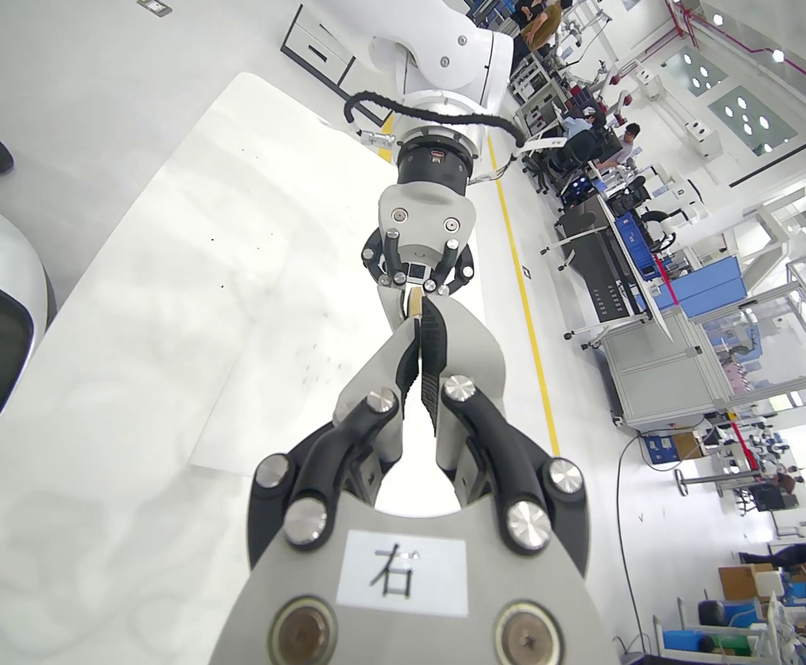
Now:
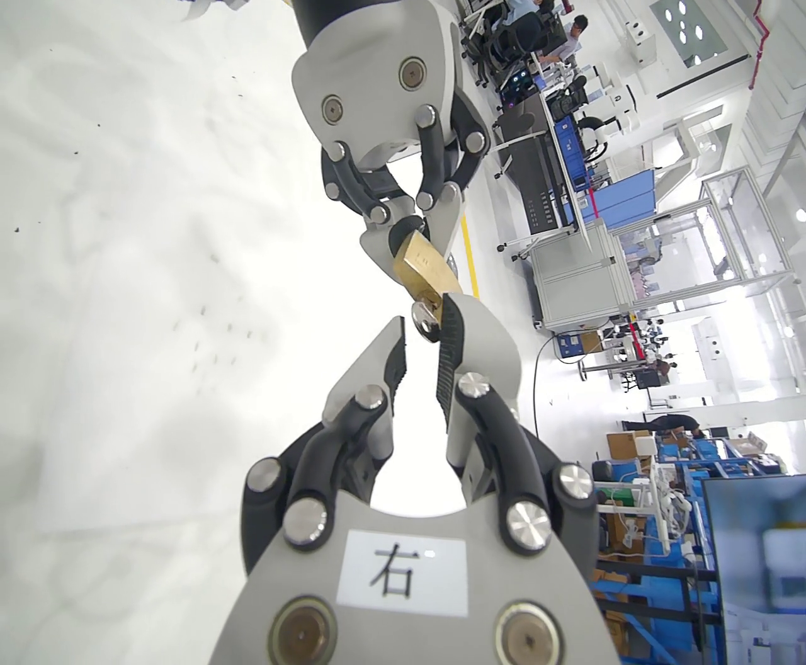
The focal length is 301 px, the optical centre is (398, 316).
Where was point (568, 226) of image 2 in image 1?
[641, 314]
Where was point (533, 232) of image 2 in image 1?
[601, 320]
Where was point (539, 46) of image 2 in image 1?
[596, 156]
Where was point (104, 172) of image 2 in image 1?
[262, 258]
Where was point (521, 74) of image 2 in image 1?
[580, 180]
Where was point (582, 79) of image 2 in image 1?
[640, 179]
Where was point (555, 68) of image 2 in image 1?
[615, 172]
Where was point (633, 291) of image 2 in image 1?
[728, 385]
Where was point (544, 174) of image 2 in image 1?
[609, 264]
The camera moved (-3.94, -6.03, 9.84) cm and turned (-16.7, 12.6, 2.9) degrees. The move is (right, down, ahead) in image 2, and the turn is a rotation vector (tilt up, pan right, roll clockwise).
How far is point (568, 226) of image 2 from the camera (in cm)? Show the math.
In image 1: (641, 314)
Lens distortion: too large to triangulate
Depth ≈ 249.1 cm
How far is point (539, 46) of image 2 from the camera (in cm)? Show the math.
In image 1: (596, 156)
Lens distortion: too large to triangulate
Depth ≈ 362.7 cm
